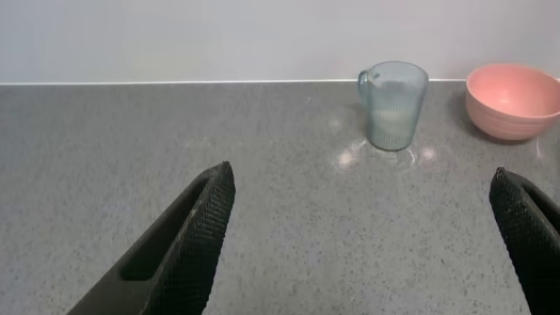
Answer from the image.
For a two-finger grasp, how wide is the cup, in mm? 88 mm
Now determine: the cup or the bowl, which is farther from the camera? the bowl
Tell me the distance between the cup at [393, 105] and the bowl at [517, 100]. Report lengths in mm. 242 mm
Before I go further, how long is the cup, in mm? 127 mm
